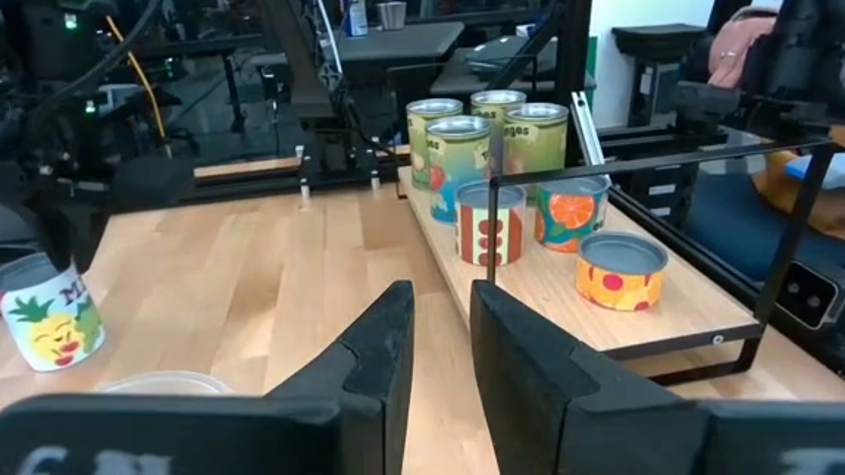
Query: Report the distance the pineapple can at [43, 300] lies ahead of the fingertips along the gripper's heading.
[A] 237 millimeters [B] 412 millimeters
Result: A
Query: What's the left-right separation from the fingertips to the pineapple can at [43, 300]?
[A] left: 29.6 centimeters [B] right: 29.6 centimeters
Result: A
